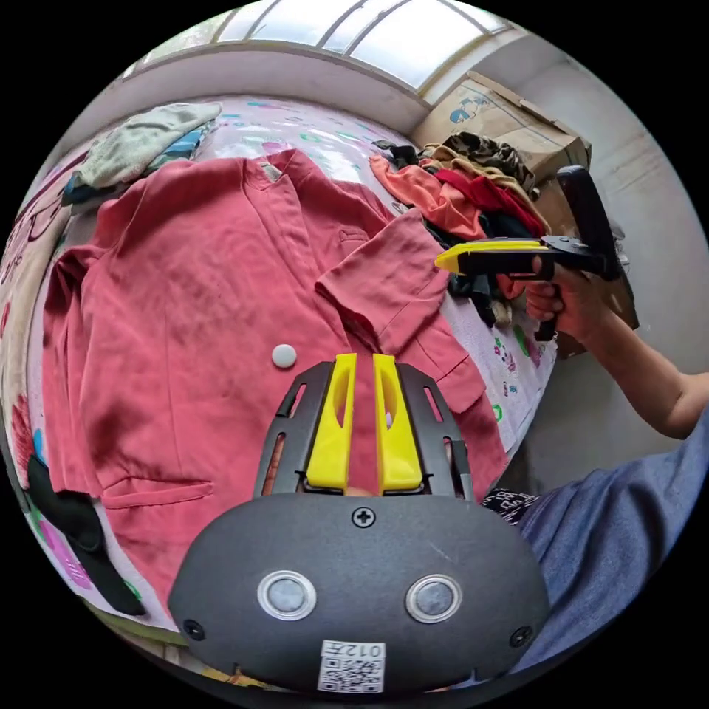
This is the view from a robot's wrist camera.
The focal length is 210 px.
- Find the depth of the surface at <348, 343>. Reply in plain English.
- From where the picture was taken, the surface at <348, 343> is about 247 millimeters away.
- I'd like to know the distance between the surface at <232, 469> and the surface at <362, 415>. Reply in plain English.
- The distance separating the surface at <232, 469> and the surface at <362, 415> is roughly 148 millimeters.
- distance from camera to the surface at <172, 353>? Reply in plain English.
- In camera coordinates, the surface at <172, 353> has a depth of 166 millimeters.
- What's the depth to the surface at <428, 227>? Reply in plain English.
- In camera coordinates, the surface at <428, 227> has a depth of 464 millimeters.
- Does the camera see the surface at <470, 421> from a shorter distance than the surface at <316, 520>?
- Nope
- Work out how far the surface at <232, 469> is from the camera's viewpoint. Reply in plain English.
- The image puts the surface at <232, 469> at a depth of 158 millimeters.
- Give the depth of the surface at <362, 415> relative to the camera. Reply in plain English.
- Relative to the camera, the surface at <362, 415> sits at a depth of 228 millimeters.
